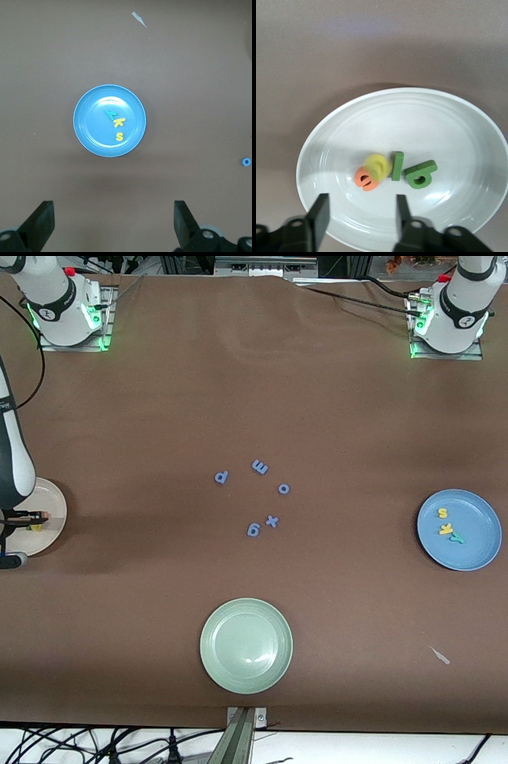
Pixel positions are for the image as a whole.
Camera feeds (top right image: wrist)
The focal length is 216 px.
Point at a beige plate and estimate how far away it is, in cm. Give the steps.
Position in the image: (432, 121)
Edges: (299, 196), (505, 140)
Size in pixels = √((505 - 299)² + (196 - 140)²) = 213 px
Actual size ≈ 19.2 cm
Distance = focal length × actual size / size in pixels = 216 × 19.2 / 213 = 19.5 cm
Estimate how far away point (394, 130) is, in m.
0.198
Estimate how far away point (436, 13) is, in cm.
16.0
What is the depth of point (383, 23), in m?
0.163
